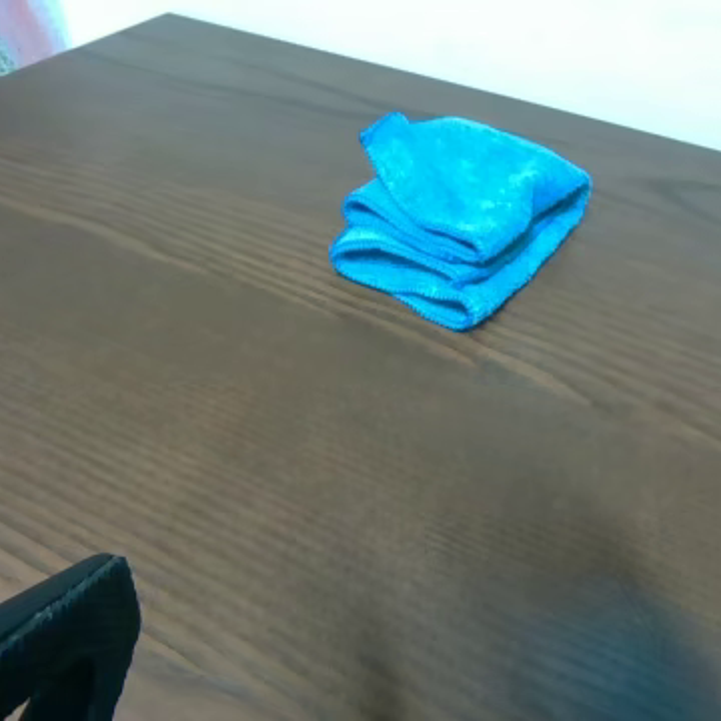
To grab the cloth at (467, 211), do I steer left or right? The cloth at (467, 211)? right.
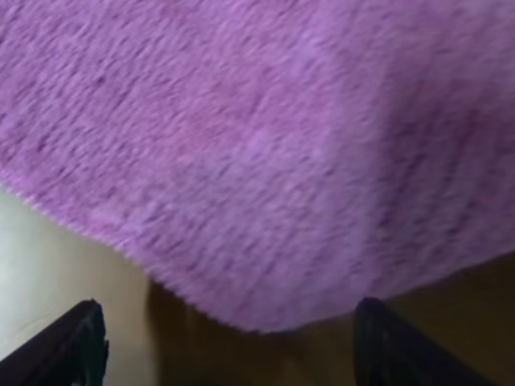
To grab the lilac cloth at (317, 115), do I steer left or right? The lilac cloth at (317, 115)? right.
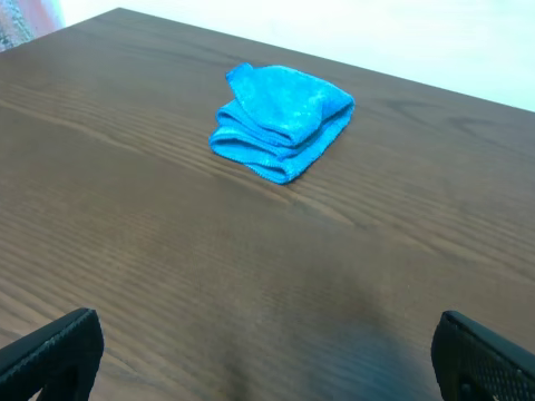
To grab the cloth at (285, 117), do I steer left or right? The cloth at (285, 117)? right.
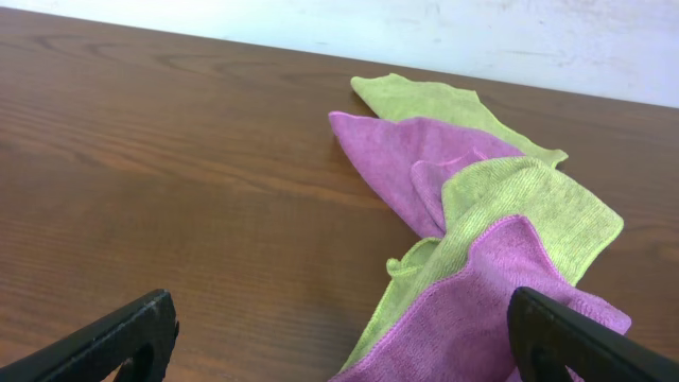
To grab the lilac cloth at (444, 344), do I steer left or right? The lilac cloth at (444, 344)? right.
